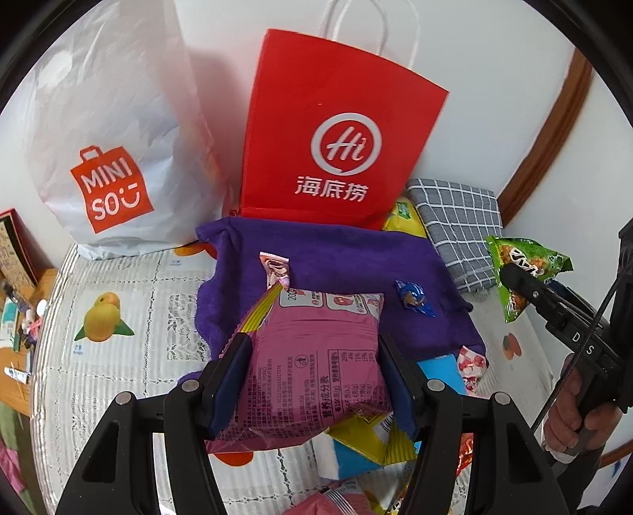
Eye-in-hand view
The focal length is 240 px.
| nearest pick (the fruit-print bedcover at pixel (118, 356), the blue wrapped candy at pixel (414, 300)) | The fruit-print bedcover. |
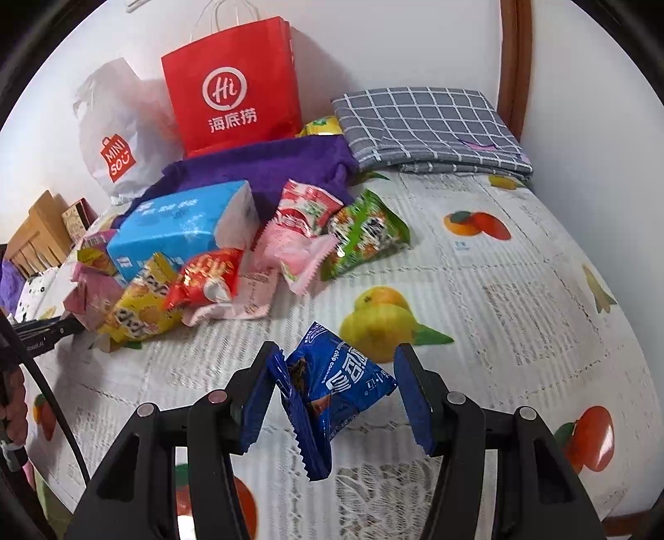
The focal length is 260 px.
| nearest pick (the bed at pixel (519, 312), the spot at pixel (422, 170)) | The bed at pixel (519, 312). |
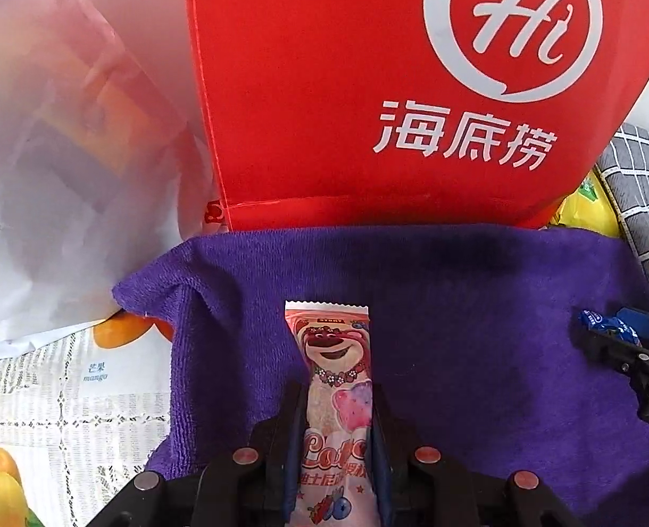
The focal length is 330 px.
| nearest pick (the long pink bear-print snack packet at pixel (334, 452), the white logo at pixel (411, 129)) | The long pink bear-print snack packet. |
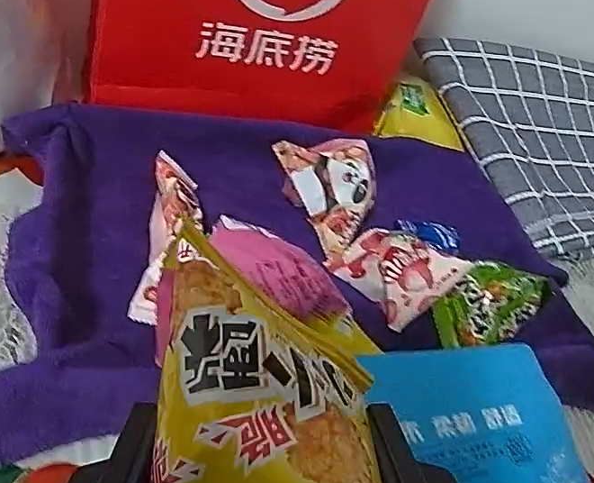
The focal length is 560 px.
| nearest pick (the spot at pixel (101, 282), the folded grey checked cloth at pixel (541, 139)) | The spot at pixel (101, 282). |
